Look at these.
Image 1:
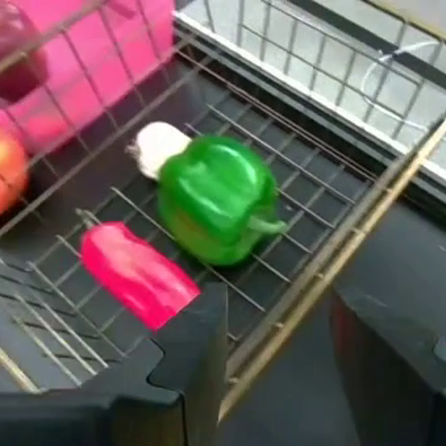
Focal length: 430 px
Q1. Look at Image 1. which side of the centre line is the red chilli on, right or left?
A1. left

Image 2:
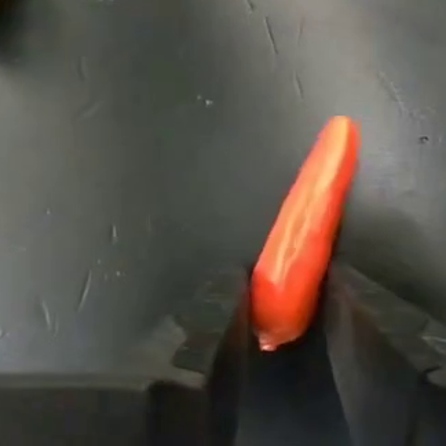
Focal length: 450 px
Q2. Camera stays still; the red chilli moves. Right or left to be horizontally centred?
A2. left

